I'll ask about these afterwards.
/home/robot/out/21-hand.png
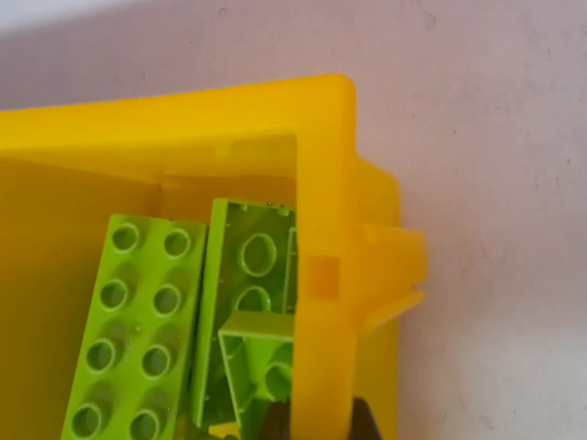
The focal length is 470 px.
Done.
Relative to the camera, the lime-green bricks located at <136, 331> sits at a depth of 147 millimetres.
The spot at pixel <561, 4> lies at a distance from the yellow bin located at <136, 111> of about 135 millimetres.
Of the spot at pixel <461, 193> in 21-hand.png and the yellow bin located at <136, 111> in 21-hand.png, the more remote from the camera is the spot at pixel <461, 193> in 21-hand.png.
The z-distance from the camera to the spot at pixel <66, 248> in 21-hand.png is 164 millimetres.
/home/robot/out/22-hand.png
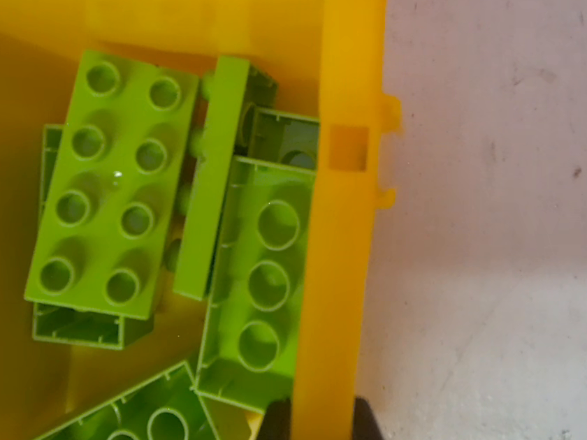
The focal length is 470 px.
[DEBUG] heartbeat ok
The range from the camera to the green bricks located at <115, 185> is 124 millimetres.
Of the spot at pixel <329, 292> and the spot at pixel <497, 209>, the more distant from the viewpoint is the spot at pixel <497, 209>.
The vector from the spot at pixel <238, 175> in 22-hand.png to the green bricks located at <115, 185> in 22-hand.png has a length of 33 millimetres.
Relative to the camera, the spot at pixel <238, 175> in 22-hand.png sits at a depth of 117 millimetres.
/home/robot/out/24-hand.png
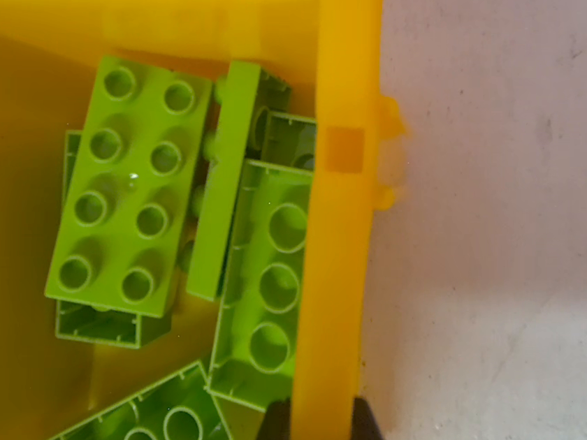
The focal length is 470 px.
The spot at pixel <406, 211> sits 147 millimetres from the camera.
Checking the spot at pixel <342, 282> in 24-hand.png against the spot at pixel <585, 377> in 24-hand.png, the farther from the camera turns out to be the spot at pixel <585, 377> in 24-hand.png.
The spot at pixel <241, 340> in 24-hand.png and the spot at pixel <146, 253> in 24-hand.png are 34 millimetres apart.
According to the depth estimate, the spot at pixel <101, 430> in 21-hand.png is 144 millimetres from the camera.
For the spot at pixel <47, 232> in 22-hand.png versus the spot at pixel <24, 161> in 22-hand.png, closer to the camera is the spot at pixel <47, 232> in 22-hand.png.
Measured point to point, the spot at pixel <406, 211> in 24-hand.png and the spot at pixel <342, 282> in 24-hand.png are 70 millimetres apart.
